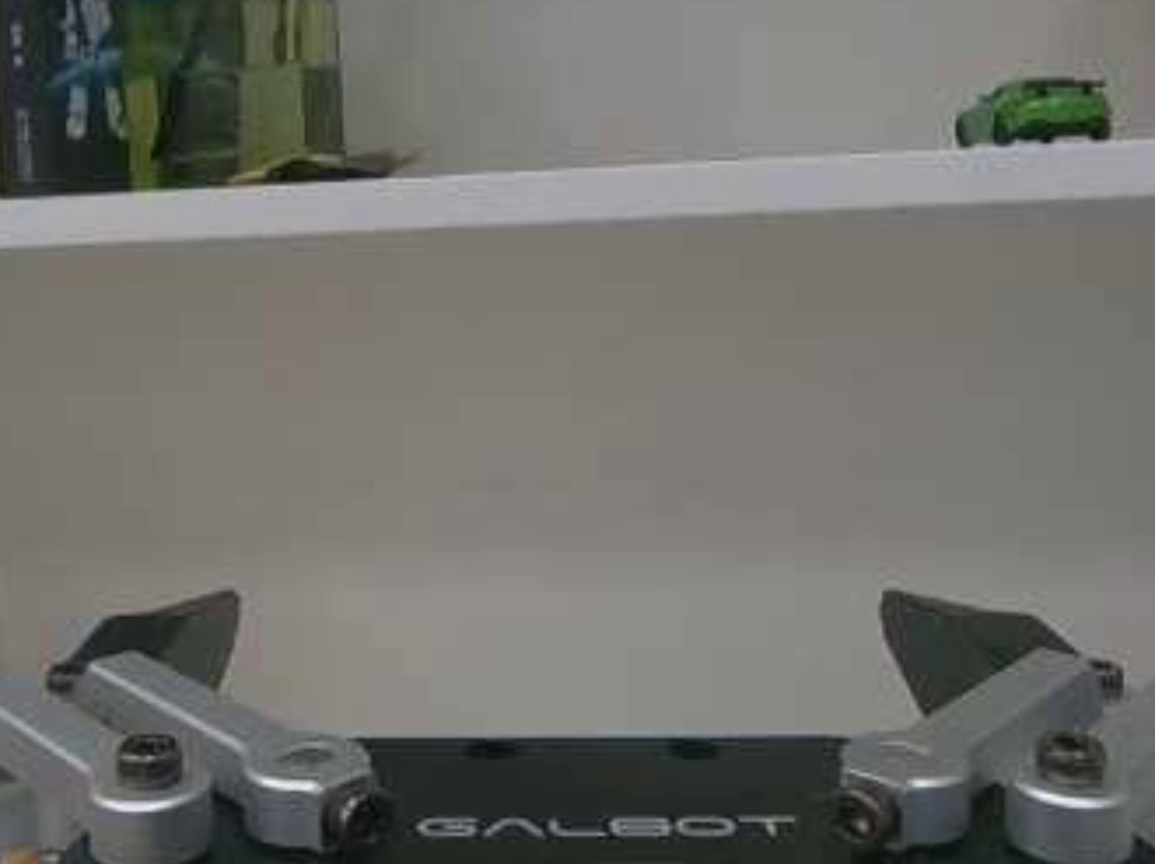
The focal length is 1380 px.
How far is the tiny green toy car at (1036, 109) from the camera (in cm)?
52.6
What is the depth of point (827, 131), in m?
0.689
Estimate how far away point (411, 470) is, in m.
0.748
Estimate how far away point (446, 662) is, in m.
0.756
